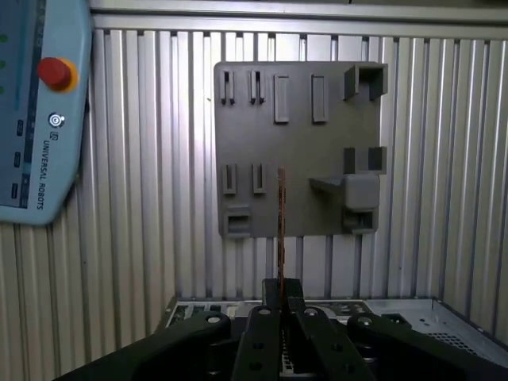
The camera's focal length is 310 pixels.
- Tell me the width of the grey holder @ column 304, row 118 in the real world. (in cm)
- Roughly 19.9 cm.
